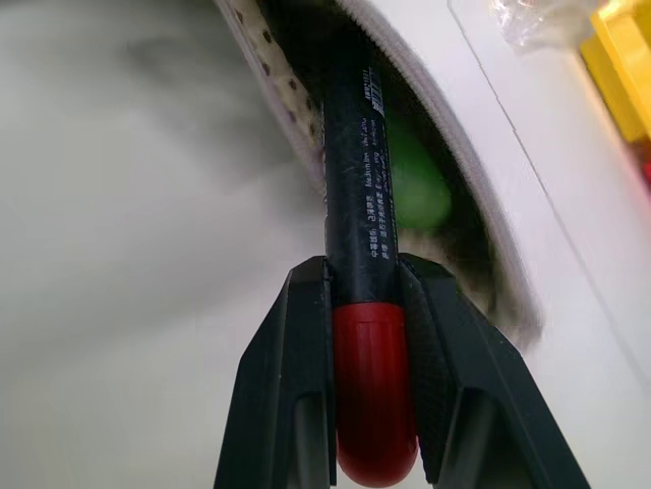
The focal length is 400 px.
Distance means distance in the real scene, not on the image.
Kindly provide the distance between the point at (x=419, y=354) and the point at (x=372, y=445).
0.019 m
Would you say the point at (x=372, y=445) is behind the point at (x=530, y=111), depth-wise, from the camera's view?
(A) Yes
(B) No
B
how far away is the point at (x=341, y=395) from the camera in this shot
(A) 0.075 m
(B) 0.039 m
A
